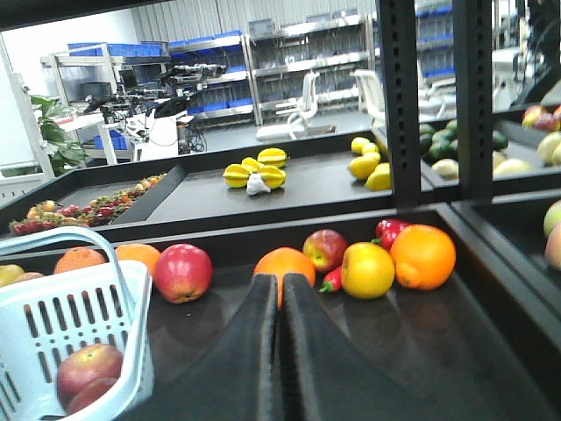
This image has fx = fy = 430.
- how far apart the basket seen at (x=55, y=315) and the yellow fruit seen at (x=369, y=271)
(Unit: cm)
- 41.7 cm
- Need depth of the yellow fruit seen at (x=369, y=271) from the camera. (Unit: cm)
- 63.6 cm
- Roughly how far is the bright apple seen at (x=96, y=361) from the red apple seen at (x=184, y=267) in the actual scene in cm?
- 22.9 cm
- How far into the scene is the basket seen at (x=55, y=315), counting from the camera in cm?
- 53.2 cm
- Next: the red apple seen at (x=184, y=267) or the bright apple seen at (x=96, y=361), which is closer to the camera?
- The bright apple
